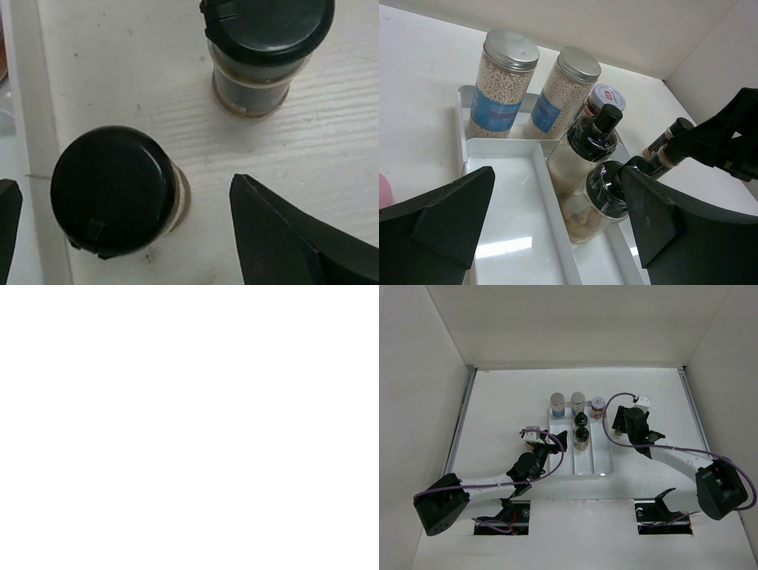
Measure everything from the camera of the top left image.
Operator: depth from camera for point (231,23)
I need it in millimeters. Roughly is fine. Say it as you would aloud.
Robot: one hundred forty-seven millimetres
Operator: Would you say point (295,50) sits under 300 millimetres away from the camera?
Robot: yes
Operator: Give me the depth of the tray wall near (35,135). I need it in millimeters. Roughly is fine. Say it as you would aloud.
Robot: two hundred twenty-three millimetres
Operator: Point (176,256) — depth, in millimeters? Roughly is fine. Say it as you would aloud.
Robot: two hundred forty millimetres
